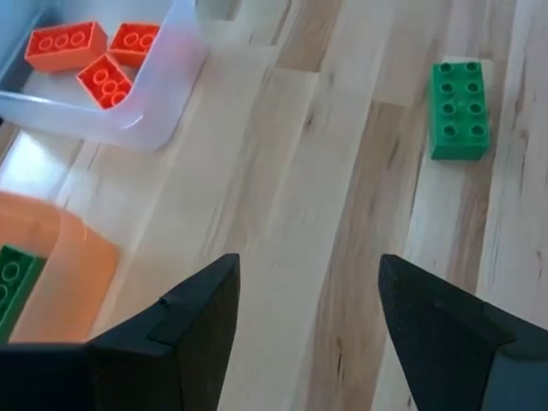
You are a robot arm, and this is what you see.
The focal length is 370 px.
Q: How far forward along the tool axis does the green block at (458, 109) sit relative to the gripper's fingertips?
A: 0.145 metres.
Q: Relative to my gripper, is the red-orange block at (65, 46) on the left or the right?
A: Left.
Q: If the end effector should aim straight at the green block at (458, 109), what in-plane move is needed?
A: 0.101 metres right, 0.035 metres up.
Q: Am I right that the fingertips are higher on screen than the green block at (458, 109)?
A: No.
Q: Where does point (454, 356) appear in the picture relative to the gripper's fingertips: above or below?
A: Below.
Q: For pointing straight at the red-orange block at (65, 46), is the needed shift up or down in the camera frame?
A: Up.
